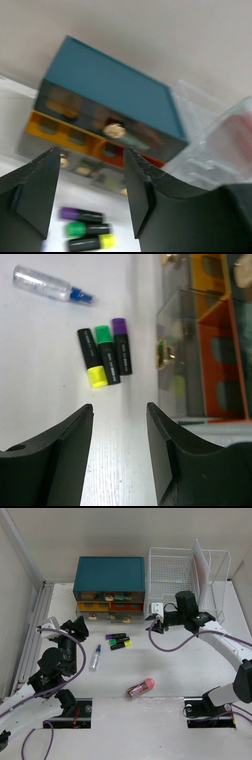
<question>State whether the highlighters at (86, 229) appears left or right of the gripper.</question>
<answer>left</answer>
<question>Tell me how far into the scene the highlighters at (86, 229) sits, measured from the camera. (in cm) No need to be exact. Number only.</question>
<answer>44</answer>
